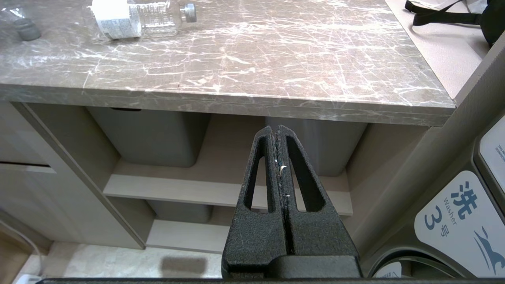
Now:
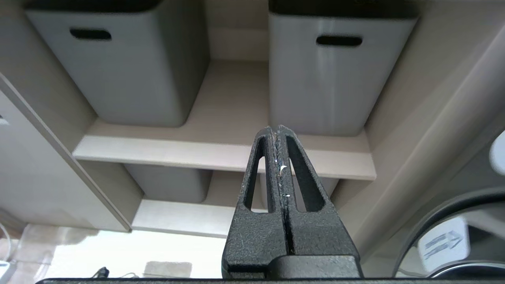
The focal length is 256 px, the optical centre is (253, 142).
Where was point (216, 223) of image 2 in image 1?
[219, 242]
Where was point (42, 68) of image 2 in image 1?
[83, 128]
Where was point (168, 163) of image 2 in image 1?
[182, 200]
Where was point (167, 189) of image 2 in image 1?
[177, 212]
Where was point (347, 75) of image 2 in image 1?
[327, 137]
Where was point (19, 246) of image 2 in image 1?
[47, 261]
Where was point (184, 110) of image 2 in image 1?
[193, 154]
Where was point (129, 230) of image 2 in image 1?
[143, 247]
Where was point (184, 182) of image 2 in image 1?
[192, 207]
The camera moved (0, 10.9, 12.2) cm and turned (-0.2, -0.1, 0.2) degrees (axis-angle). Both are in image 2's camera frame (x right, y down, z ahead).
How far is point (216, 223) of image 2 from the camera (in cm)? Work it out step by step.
Same point in image 1: (219, 242)
Lens distortion: small
Without the rotation = (219, 242) rotated by (0.2, 0.1, -0.2) degrees = (220, 241)
Shift in y = 241 − 223 = 18 px
Pixels from centre = 241 − 142 = 99 px
Depth = (focal length × move down − pixels from centre × move ahead) / shift = (256 × 10.9 − 99 × 12.2) / 18 = (2790.4 − 1207.8) / 18 = 1582.6 / 18 = 87.9 cm
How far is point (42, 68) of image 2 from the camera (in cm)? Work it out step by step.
Same point in image 1: (83, 128)
Lens distortion: small
Without the rotation = (83, 128) rotated by (0.2, 0.1, -0.2) degrees = (84, 128)
Shift in y = 128 − 68 = 60 px
Pixels from centre = 128 − 142 = -14 px
Depth = (focal length × move down − pixels from centre × move ahead) / shift = (256 × 10.9 − (-14) × 12.2) / 60 = (2790.4 − (-170.8)) / 60 = 2961.2 / 60 = 49.4 cm
